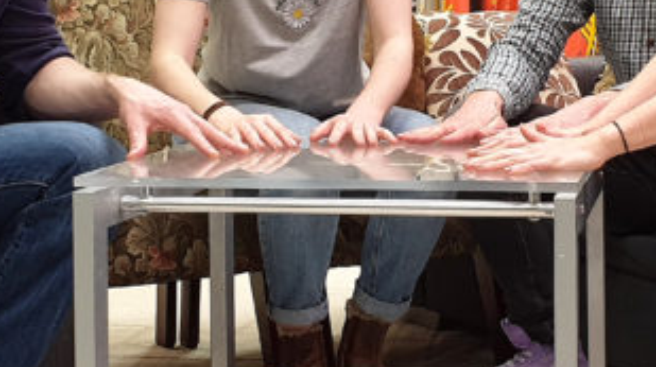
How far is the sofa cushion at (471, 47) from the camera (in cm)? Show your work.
Edges: (424, 75), (574, 75)
Real size ≈ 28.7 cm
Apparent size = 574 − 424 = 150 px
Focal length ≈ 1460 px
Distance = focal length × real size ÷ apparent size = 1460 × 28.7 ÷ 150 = 279.3 cm
